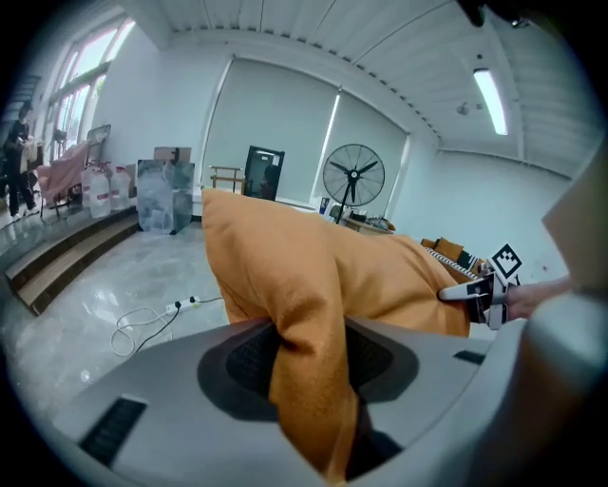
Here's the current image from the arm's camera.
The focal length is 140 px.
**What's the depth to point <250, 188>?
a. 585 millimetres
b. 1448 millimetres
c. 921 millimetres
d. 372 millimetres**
b.

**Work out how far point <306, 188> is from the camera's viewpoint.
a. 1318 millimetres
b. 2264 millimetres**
b.

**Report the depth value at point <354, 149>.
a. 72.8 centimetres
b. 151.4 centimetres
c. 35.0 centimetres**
b.

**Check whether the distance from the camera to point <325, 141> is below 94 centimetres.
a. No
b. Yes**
a.

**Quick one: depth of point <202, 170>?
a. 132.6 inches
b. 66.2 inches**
b.

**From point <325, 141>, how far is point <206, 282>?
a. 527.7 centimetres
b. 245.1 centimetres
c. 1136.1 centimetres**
b.

